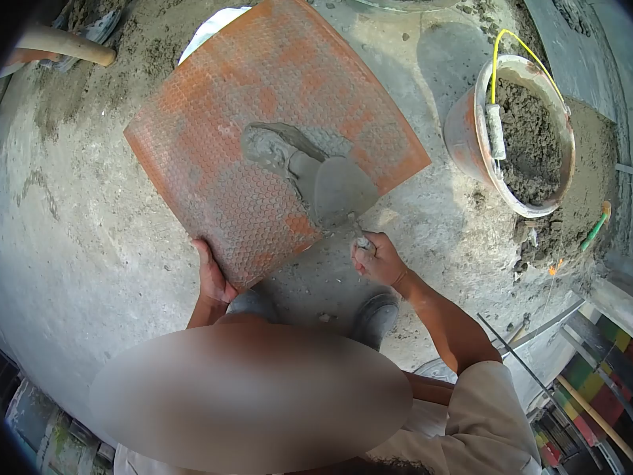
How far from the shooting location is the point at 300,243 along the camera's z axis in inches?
15.27

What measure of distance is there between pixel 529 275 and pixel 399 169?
74.2cm

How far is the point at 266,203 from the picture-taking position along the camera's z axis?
1.208 ft

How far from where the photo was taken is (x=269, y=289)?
22.75 inches

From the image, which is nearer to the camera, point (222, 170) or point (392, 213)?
point (222, 170)

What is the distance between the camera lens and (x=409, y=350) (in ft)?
2.318

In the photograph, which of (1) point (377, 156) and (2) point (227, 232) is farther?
(2) point (227, 232)

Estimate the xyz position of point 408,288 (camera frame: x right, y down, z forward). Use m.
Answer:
(0.155, 0.086, 0.384)

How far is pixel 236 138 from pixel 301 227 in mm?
174

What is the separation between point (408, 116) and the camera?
1.406 ft

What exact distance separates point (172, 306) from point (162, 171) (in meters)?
0.404

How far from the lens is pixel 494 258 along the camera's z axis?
0.549 metres

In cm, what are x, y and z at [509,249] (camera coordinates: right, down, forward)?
(54.3, 3.0, 52.8)

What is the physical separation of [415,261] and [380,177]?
12.74 inches

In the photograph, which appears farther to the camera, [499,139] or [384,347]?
[384,347]

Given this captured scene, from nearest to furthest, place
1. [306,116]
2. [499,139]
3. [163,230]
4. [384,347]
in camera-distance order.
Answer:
[499,139] < [306,116] < [163,230] < [384,347]

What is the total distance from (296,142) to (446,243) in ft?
1.466

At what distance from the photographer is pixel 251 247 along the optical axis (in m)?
0.392

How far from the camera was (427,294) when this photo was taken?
1.191ft

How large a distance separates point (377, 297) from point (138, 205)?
656mm

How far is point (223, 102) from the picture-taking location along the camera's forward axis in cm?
31.8

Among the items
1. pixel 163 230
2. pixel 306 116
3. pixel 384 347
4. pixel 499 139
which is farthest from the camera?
pixel 384 347

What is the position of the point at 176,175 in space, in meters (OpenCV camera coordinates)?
(-0.238, -0.104, 0.354)
